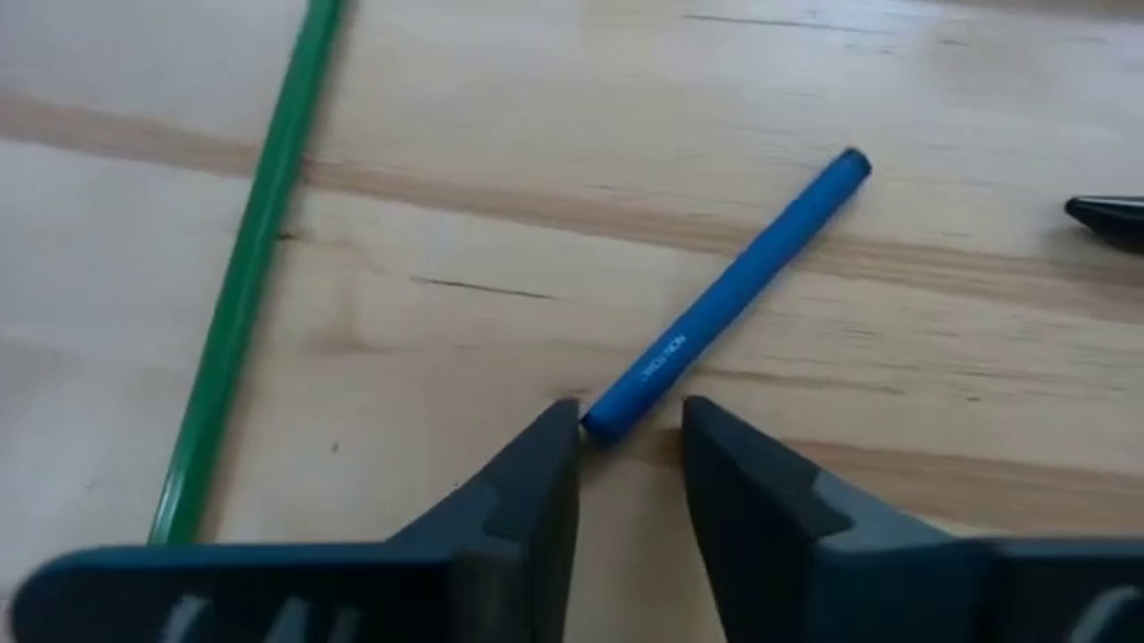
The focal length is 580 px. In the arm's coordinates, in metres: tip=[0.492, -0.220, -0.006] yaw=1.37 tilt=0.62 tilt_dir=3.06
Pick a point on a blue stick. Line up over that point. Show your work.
Blue stick: pixel (610, 420)
Where the gripper would land: (639, 420)
Error right in the picture ~ -0.005 m
Error up in the picture ~ -0.001 m
Picture right, in the arm's axes = (cos(yaw), sin(yaw)) = (cos(1.37), sin(1.37)) = (0.199, 0.980)
Picture up, in the arm's axes = (-sin(yaw), cos(yaw)) = (-0.980, 0.199)
Move = error right * picture right + error up * picture up = -0.005 * (0.199, 0.980) + (-0.001) * (-0.980, 0.199) = (0.000, -0.005) m
Target = tip + move = (0.492, -0.220) + (0.000, -0.005) = (0.492, -0.225) m
Length of the move = sqrt(0.000**2 + (-0.005)**2) = 0.005 m
Already lined up (within 0.02 m)? 0.005 < 0.02, so yes
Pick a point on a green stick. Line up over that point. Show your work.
Green stick: pixel (236, 306)
Where the gripper would land: (639, 420)
Error right in the picture ~ -0.077 m
Error up in the picture ~ 0.021 m
Picture right, in the arm's axes = (cos(yaw), sin(yaw)) = (cos(1.37), sin(1.37)) = (0.199, 0.980)
Picture up, in the arm's axes = (-sin(yaw), cos(yaw)) = (-0.980, 0.199)
Move = error right * picture right + error up * picture up = -0.077 * (0.199, 0.980) + 0.021 * (-0.980, 0.199) = (-0.036, -0.071) m
Target = tip + move = (0.492, -0.220) + (-0.036, -0.071) = (0.456, -0.291) m
Length of the move = sqrt((-0.036)**2 + (-0.071)**2) = 0.080 m
Already lined up (within 0.02 m)? 0.080 >= 0.02, so no
